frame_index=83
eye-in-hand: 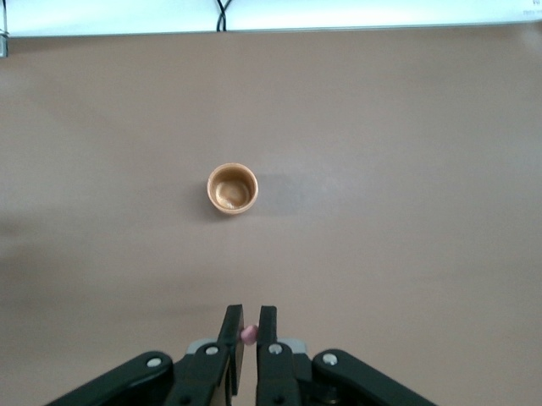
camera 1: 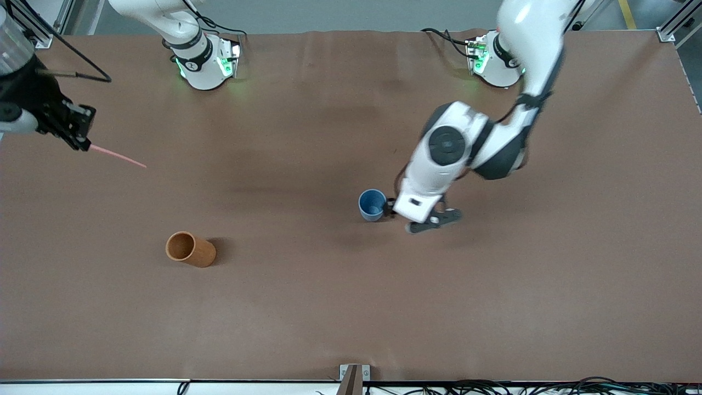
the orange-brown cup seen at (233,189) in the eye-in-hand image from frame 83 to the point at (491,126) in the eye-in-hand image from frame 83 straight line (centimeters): 56.8
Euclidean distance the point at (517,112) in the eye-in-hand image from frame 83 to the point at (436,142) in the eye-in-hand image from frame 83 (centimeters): 19.8
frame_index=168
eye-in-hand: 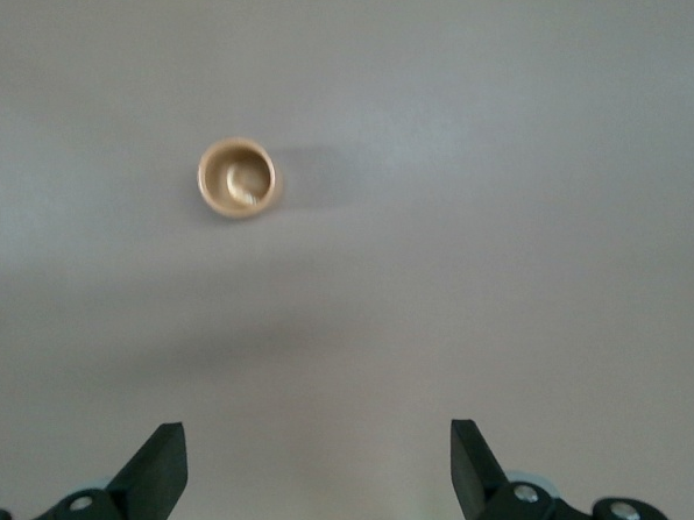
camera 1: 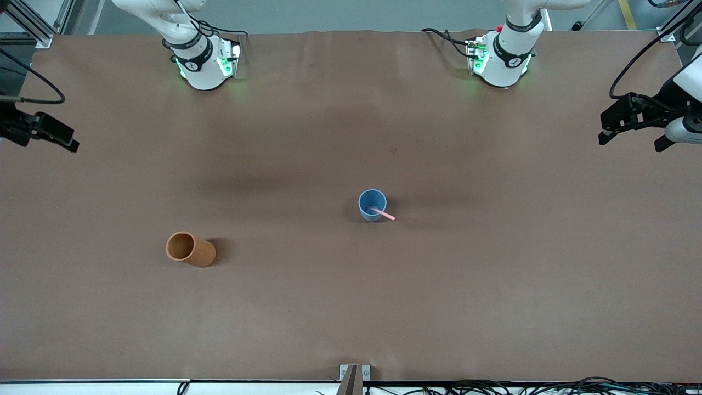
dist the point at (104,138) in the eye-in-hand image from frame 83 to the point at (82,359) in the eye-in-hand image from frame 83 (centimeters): 42.4
